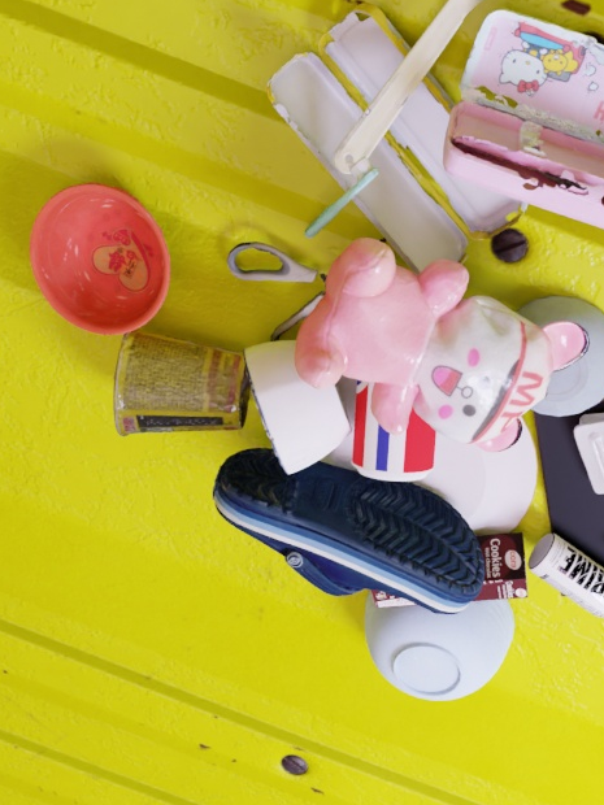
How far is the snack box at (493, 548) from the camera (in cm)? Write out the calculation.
Opposite edges: (372, 592), (526, 580)
Real size parallel to the image plane ≈ 14.3 cm
Size in the image = sqrt((526 - 372)^2 + (592 - 580)^2) = 154 px
Focal length ≈ 1190 px
Depth = focal length * real size / size in the image = 1190 * 14.3 / 154 = 110.5 cm
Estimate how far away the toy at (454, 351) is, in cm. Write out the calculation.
Opposite edges: (324, 282), (545, 395)
Real size parallel to the image plane ≈ 19.3 cm
Size in the image = sqrt((545 - 324)^2 + (395 - 282)^2) = 248 px
Depth = focal length * real size / size in the image = 1190 * 19.3 / 248 = 92.6 cm
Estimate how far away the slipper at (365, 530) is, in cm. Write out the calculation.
Opposite edges: (213, 498), (484, 564)
Real size parallel to the image plane ≈ 24.9 cm
Size in the image = sqrt((484 - 213)^2 + (564 - 498)^2) = 279 px
Depth = focal length * real size / size in the image = 1190 * 24.9 / 279 = 106.2 cm
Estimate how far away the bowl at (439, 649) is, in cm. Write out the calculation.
Opposite edges: (365, 638), (513, 638)
Real size parallel to the image plane ≈ 14.3 cm
Size in the image = 513 - 365 = 148 px
Depth = focal length * real size / size in the image = 1190 * 14.3 / 148 = 115.0 cm
